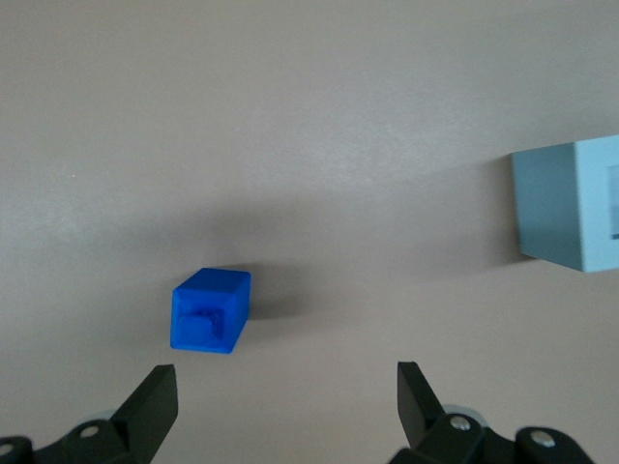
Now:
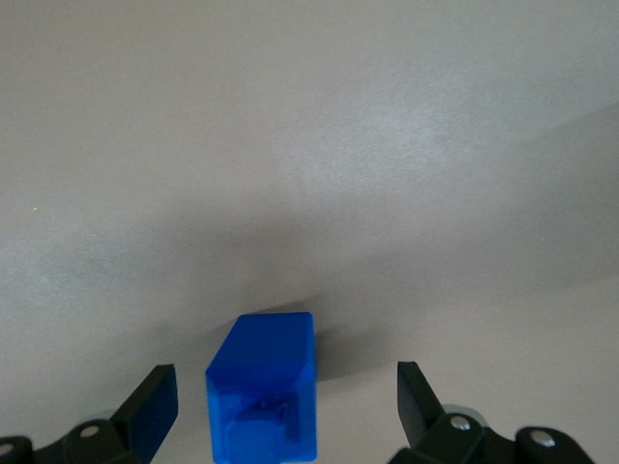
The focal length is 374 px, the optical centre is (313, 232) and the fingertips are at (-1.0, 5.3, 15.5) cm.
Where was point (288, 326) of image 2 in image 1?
[232, 277]
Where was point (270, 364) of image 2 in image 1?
[212, 292]
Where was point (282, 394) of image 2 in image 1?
[215, 309]
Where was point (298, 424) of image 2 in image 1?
[222, 328]
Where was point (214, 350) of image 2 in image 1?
[181, 281]
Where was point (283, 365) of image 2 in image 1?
[220, 294]
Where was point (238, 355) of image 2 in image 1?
[194, 286]
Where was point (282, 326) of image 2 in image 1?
[228, 277]
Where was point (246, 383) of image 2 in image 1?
[195, 299]
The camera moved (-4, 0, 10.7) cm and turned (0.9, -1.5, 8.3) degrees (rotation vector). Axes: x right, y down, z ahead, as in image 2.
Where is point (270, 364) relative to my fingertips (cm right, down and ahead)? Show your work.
Same point in image 1: (212, 292)
Lens distortion: small
Without the rotation = (212, 292) rotated by (-0.9, 1.5, -8.3) degrees = (232, 311)
Shift in y = 311 − 364 = -53 px
Pixels from centre = 311 − 232 = 79 px
Depth = (focal length × move down − pixels from centre × move ahead) / shift = (374 × 0 − 79 × 10.7) / (-53) = (0 − 845.3) / (-53) = -845.3 / (-53) = 15.9 cm
Right of the camera = (x − centre x) × depth / focal length = (270 − 313) × 15.9 / 374 = -1.8 cm
Down from the camera = (y − centre y) × depth / focal length = (364 − 232) × 15.9 / 374 = 5.6 cm
Offset = (right, down, depth) − fingertips = (-1.8, 5.6, 15.9) − (-1.0, 5.3, 15.5) = (-0.8, 0.3, 0.4) cm
If I closed now, would that point be between the fingertips? yes
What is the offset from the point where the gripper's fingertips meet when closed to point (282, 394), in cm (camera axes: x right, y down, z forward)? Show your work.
Same point in image 1: (215, 309)
Lens distortion: small
Without the rotation = (215, 309) rotated by (-0.9, 1.5, -8.3) degrees = (238, 327)
Shift in y = 327 − 394 = -67 px
Pixels from centre = 327 − 232 = 95 px
Depth = (focal length × move down − pixels from centre × move ahead) / shift = (374 × 0 − 95 × 10.7) / (-67) = (0 − 1016.5) / (-67) = -1016.5 / (-67) = 15.2 cm
Right of the camera = (x − centre x) × depth / focal length = (282 − 313) × 15.2 / 374 = -1.3 cm
Down from the camera = (y − centre y) × depth / focal length = (394 − 232) × 15.2 / 374 = 6.6 cm
Offset = (right, down, depth) − fingertips = (-1.3, 6.6, 15.2) − (-1.0, 5.3, 15.5) = (-0.3, 1.3, -0.3) cm
If I closed now, would that point be between the fingertips? maybe
